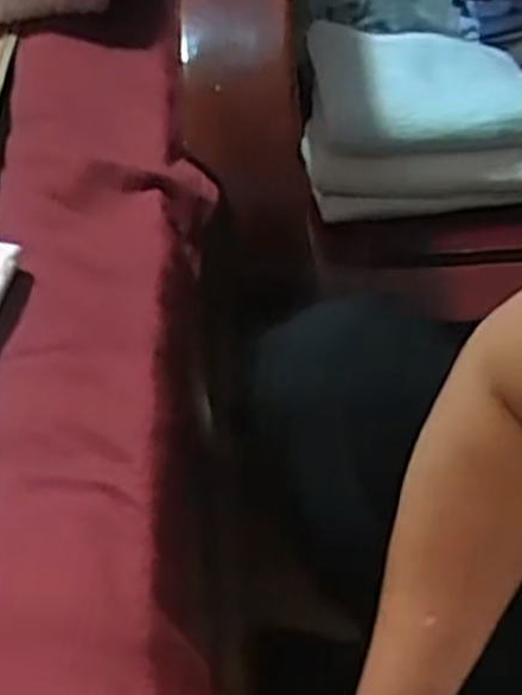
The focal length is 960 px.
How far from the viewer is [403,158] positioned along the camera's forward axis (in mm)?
781

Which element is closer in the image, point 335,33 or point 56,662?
point 56,662

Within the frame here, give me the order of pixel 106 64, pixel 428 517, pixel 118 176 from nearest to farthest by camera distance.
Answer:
pixel 428 517, pixel 118 176, pixel 106 64

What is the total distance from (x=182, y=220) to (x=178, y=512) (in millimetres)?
209

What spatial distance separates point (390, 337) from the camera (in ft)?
1.946

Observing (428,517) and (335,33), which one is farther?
(335,33)

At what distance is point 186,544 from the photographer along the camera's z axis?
0.655 metres

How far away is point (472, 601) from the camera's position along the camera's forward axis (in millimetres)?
465

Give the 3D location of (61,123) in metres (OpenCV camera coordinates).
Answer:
(-0.143, -0.158, 0.727)

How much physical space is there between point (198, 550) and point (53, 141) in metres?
0.308

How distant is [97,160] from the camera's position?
2.305 feet

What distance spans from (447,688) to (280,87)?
370 mm

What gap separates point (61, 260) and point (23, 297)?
0.035 m

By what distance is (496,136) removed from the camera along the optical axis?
77.4 centimetres

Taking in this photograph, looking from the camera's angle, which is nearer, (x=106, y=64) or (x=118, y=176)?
(x=118, y=176)

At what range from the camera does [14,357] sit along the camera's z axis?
0.605 m

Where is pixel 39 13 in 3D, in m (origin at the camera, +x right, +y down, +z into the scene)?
(-0.171, -0.257, 0.798)

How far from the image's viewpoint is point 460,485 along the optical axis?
45.4 cm

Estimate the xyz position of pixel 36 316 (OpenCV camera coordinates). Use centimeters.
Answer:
(-14.0, -1.8, 61.9)

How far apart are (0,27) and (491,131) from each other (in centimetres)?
39.4

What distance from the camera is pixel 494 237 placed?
0.791 metres

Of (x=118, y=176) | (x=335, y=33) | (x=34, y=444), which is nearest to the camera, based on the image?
(x=34, y=444)

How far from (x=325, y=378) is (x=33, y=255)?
0.685ft
